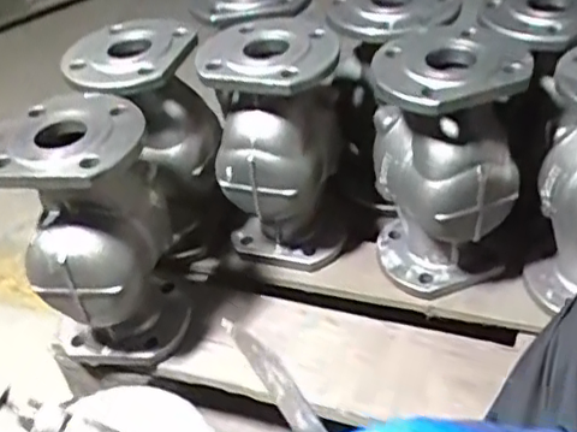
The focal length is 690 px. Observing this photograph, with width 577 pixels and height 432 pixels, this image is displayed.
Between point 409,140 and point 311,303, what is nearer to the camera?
point 409,140

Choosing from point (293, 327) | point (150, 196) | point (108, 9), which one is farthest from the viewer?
point (108, 9)

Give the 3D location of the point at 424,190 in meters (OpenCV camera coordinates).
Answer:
(0.147, -0.027, 0.749)

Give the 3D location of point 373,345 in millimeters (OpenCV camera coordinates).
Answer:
(98, 150, 794)

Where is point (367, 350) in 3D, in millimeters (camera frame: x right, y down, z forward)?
(90, 154, 789)

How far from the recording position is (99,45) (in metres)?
0.807

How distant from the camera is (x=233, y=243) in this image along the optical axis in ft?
3.037

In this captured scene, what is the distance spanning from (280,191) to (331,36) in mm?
180

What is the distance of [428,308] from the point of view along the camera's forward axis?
2.782ft

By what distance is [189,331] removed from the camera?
0.848 metres

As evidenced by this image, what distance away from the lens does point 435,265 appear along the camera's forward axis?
34.07 inches

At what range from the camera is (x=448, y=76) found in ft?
2.156

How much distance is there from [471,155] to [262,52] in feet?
0.853

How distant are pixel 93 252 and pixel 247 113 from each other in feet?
0.725

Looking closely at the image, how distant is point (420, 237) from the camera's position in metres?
0.878

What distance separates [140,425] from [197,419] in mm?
55

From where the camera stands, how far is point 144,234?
74.1 cm

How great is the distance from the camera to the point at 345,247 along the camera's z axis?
0.938 meters

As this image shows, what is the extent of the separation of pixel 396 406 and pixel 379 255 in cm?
20.8

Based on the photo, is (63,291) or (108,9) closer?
(63,291)

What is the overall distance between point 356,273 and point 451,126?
0.795ft

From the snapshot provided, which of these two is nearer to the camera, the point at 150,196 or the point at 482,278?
the point at 150,196

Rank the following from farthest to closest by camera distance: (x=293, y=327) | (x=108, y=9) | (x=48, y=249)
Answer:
(x=108, y=9) → (x=293, y=327) → (x=48, y=249)
